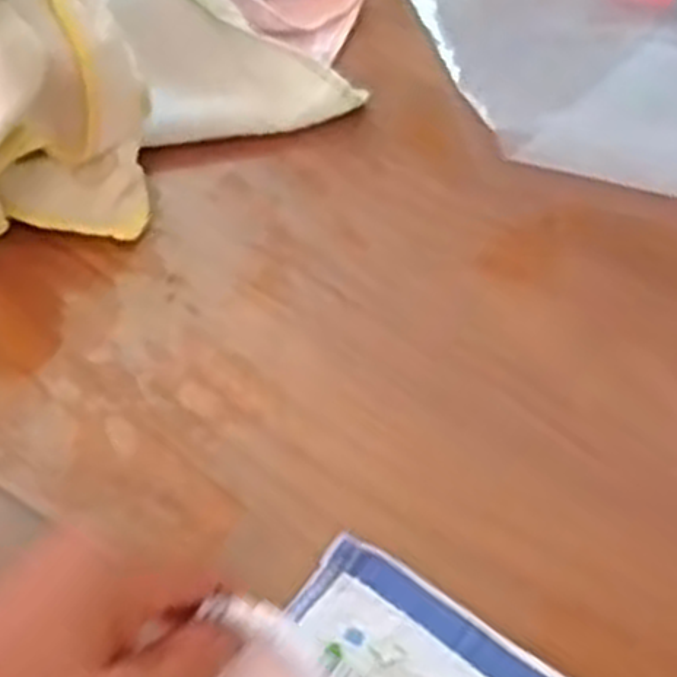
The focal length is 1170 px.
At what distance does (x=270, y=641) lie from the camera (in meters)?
0.393

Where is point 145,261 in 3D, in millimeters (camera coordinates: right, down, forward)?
(-104, -41, 620)

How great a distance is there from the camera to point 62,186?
61.9cm

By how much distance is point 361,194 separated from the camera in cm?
66.8

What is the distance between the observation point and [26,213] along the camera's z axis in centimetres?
61.3

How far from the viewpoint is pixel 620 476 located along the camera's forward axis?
1.891 feet

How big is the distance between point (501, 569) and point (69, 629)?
0.801 ft

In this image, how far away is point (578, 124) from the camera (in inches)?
28.39

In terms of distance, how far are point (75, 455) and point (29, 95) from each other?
6.80 inches

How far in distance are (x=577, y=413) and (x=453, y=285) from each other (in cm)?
9.6

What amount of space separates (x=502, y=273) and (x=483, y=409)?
9.1 cm

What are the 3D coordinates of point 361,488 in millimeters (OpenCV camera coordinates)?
(10, 69, 547)

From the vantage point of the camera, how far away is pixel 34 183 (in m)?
0.615

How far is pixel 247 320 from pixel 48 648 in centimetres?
26.8

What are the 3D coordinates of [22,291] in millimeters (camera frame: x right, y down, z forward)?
(-166, -25, 605)

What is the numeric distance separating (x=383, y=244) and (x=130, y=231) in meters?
0.139

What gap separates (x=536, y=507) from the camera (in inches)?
22.12

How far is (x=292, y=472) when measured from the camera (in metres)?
0.545
